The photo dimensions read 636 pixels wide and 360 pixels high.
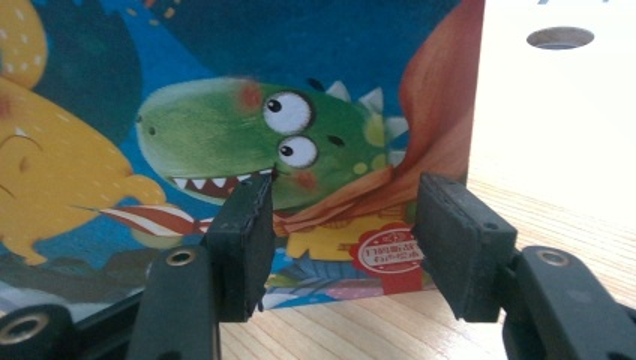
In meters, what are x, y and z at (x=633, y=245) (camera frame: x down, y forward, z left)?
(0.029, 0.145, -0.142)

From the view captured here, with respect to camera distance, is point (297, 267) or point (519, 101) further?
point (519, 101)

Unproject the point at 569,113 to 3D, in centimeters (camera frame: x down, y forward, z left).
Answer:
(-4.5, 21.4, -16.7)

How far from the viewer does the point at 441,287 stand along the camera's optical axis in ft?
0.28

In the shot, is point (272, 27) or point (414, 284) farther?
point (414, 284)

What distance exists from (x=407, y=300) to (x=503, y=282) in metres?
0.09

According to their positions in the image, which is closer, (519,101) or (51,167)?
(51,167)

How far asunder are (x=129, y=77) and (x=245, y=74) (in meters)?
0.03

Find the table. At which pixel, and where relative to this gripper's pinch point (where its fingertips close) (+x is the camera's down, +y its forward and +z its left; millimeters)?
(555, 135), offset (-36, 89, -140)

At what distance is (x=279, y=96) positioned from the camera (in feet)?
0.28

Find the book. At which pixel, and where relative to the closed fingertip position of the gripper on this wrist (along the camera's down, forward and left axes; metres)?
(248, 96), offset (-0.030, -0.026, 0.027)

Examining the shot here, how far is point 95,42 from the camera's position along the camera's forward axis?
0.258ft

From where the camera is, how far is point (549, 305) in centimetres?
5.4

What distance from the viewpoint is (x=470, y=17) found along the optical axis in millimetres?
89

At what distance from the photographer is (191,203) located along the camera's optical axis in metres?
0.11

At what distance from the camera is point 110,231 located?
0.382 feet

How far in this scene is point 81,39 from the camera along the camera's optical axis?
7.8 cm

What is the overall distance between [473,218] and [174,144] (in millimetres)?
81

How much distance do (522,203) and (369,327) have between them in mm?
106
